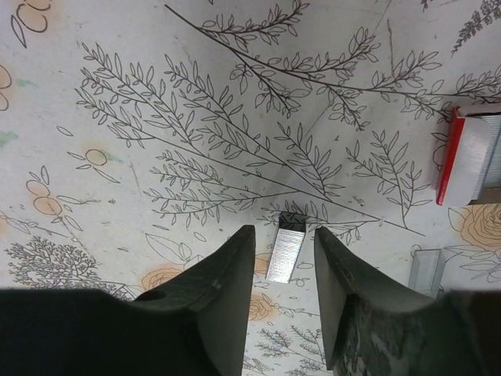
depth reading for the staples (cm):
16.0
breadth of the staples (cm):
1.2
